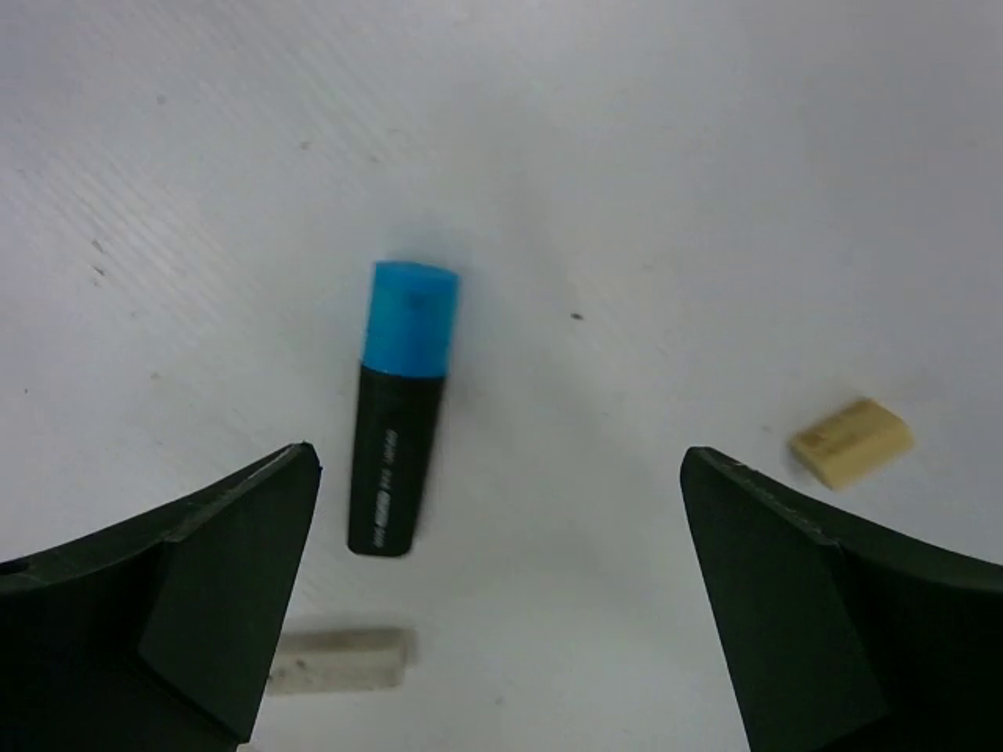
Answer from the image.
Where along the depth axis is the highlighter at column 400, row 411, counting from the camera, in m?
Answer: Approximately 0.195 m.
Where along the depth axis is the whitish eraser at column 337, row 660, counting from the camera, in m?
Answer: Approximately 0.235 m.
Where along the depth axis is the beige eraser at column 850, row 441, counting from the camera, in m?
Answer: Approximately 0.213 m.
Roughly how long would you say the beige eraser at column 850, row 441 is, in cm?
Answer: Around 3.5 cm, longest side.
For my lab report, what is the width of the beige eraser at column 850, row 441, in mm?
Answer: Probably around 24 mm.
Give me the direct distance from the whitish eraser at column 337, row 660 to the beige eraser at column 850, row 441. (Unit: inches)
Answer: Roughly 8.1 in.
